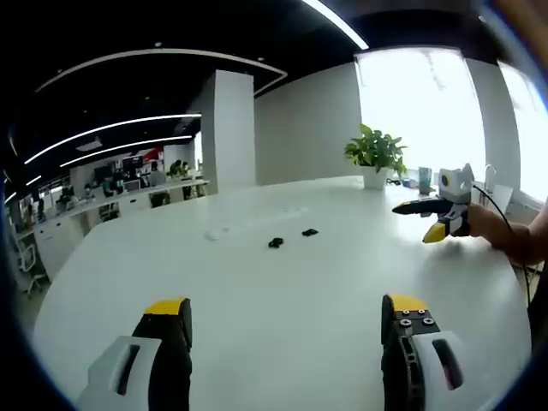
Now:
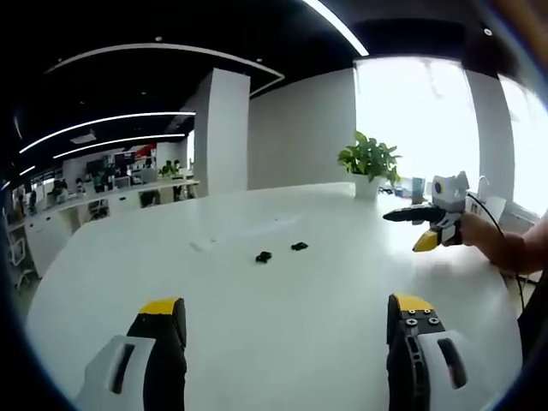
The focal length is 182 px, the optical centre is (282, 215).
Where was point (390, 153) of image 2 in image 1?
[396, 144]
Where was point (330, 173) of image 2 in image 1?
[337, 166]
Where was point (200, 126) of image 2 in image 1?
[207, 127]
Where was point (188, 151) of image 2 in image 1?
[196, 152]
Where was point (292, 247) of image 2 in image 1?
[303, 234]
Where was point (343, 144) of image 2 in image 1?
[349, 137]
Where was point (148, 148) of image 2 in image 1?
[155, 151]
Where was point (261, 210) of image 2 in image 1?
[271, 203]
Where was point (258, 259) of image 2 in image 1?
[270, 245]
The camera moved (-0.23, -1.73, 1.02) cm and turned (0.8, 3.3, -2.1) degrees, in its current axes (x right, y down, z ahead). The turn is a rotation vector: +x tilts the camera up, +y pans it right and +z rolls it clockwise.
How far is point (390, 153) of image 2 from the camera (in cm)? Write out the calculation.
Same point in image 1: (396, 144)
Lens distortion: too large to triangulate
Depth ~ 81.2 cm
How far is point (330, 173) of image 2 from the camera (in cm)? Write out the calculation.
Same point in image 1: (337, 166)
Lens distortion: small
Without the rotation = (337, 166) rotated by (-0.8, -3.3, 2.1) degrees = (327, 171)
Parallax in x = 327 - 330 = -3 px, too small to triangulate
Depth ~ 257.7 cm
